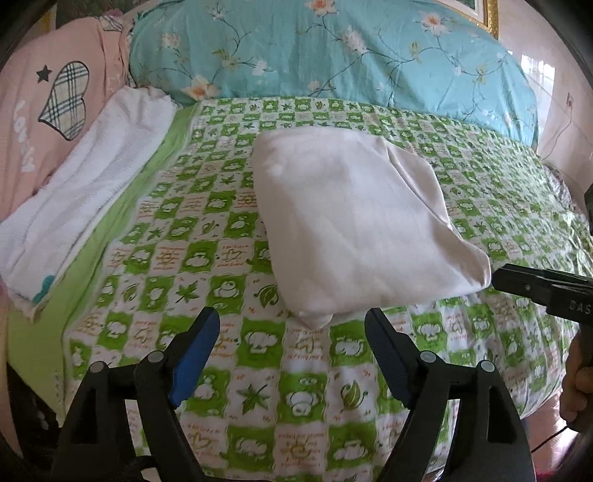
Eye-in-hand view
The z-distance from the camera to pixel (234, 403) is 0.148 m.
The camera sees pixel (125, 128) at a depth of 0.401 m.
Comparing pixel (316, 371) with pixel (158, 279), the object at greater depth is pixel (158, 279).
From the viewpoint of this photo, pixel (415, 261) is 0.195 m away.
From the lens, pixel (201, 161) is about 0.379 m away.
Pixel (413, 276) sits 0.183 m from the camera.
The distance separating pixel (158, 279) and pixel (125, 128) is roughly 0.470 m.
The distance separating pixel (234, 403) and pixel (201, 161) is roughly 0.388 m.
